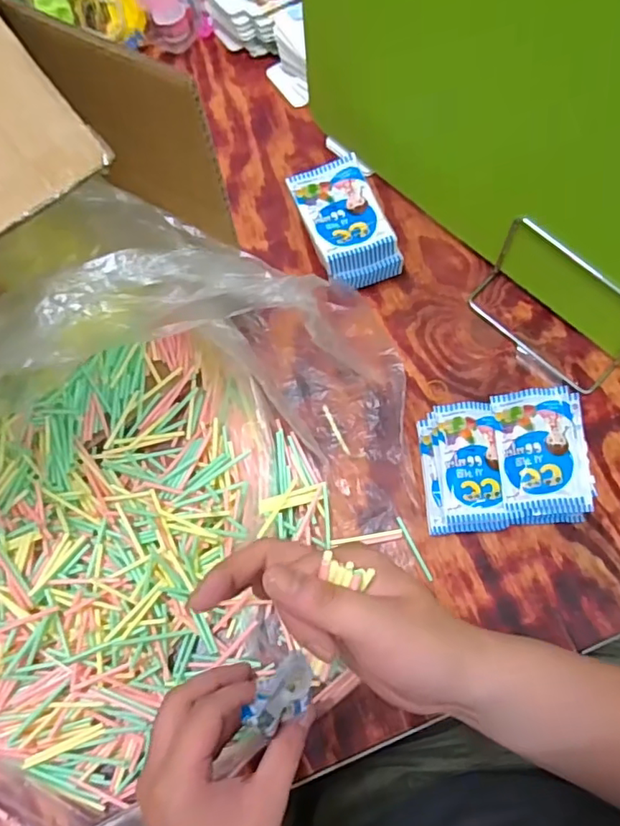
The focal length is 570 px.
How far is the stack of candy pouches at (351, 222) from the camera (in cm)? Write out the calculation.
Endpoints: (321, 165), (374, 285)
Physical span ≈ 12.4 cm
Span in pixels = √((374 - 321)² + (285 - 165)²) = 131 px
Depth = focal length × physical span / span in pixels = 570 × 12.4 / 131 = 54.0 cm
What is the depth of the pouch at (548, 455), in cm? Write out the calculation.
Endpoints: (533, 389), (554, 523)
Physical span ≈ 11.4 cm
Span in pixels = √((554 - 533)² + (523 - 389)²) = 136 px
Depth = focal length × physical span / span in pixels = 570 × 11.4 / 136 = 47.8 cm
